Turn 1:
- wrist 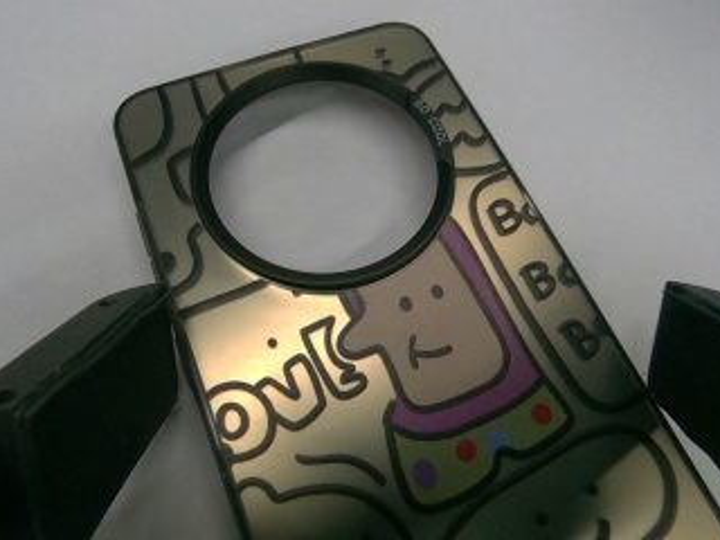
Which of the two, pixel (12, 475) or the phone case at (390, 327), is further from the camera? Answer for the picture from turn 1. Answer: phone case at (390, 327)
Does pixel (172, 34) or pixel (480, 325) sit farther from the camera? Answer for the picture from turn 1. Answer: pixel (172, 34)
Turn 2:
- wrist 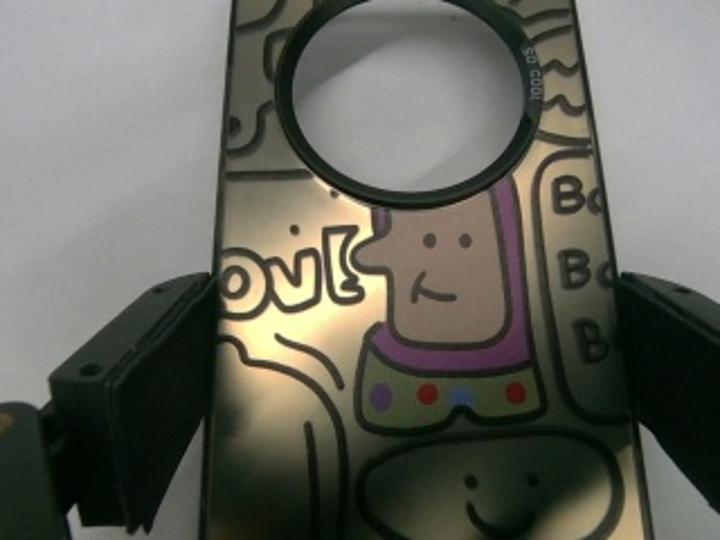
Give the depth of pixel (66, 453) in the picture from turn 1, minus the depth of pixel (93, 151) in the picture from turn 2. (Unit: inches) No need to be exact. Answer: -2
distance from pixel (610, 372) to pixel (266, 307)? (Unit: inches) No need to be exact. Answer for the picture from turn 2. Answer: 2
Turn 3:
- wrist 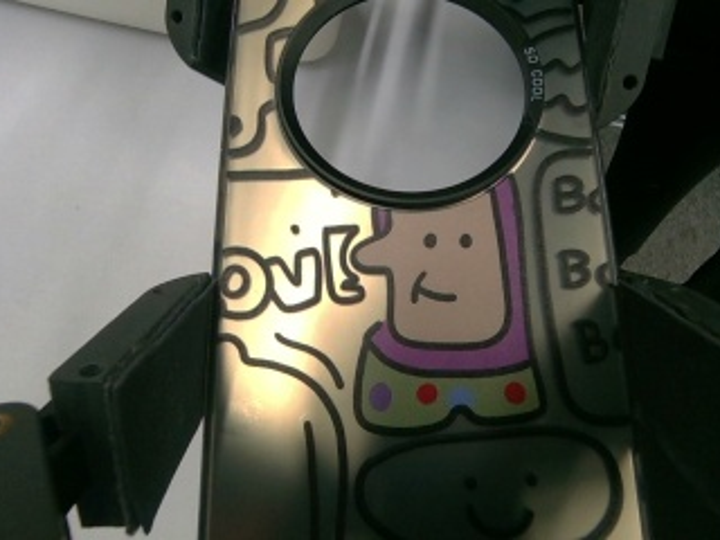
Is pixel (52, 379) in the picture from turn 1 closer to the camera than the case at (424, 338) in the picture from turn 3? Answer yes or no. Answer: yes
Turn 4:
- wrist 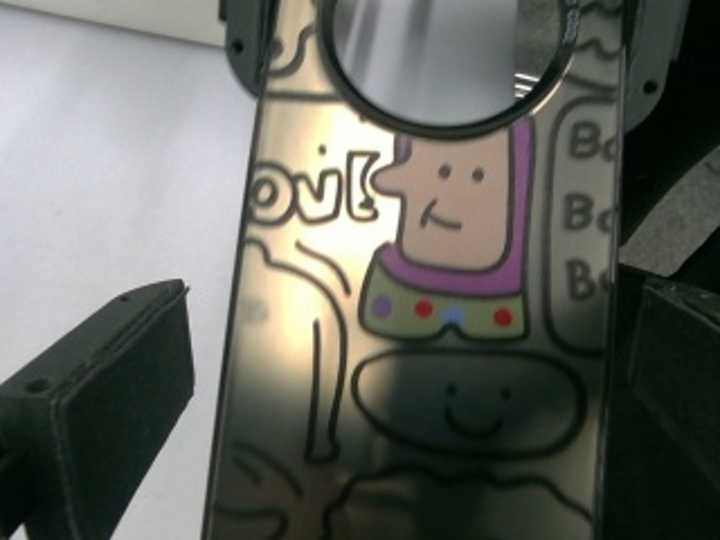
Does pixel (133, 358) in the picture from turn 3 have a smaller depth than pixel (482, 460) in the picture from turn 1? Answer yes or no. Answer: yes
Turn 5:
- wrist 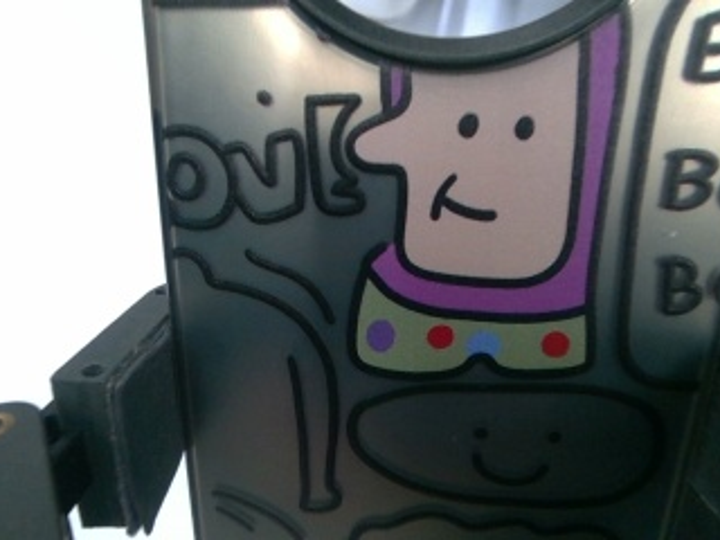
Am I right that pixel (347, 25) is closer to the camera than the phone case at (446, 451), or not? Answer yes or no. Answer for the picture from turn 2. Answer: no
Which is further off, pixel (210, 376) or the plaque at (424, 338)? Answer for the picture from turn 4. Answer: pixel (210, 376)
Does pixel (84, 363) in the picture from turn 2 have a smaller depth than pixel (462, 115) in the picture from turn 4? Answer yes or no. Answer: yes
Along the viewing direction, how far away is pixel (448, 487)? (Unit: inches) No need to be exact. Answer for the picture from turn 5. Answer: 3
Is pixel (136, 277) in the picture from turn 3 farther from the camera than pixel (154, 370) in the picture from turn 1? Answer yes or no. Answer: yes
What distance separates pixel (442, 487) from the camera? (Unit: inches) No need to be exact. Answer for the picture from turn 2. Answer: 3
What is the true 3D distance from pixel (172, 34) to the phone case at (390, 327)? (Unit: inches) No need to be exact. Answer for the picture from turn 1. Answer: 4
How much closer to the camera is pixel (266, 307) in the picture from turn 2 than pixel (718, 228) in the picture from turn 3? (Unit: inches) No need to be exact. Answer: 37
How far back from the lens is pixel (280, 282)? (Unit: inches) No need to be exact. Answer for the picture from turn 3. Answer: 3
